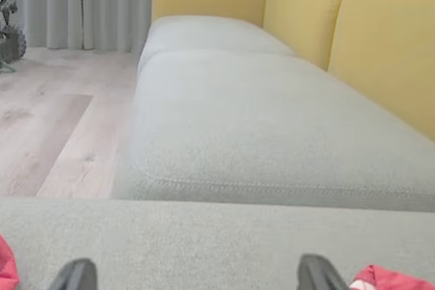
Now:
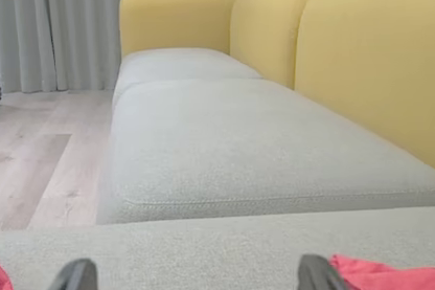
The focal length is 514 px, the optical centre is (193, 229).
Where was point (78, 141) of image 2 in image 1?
[100, 104]
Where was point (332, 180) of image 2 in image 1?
[364, 174]
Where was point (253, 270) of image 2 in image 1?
[278, 271]
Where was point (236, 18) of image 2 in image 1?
out of view
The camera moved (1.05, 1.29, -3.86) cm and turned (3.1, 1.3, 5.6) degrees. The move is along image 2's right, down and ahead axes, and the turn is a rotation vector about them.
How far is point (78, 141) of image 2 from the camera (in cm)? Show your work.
Same point in image 1: (100, 104)
Lens distortion: small
With the camera's turn undone = (100, 104) rotated by (-3.1, -1.3, -5.6) degrees = (79, 143)
Parallax in y = 143 - 141 = 2 px, too small to triangulate
Depth ~ 236.8 cm
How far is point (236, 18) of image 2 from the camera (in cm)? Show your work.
Same point in image 1: out of view, so can't triangulate
Depth ~ 261.3 cm
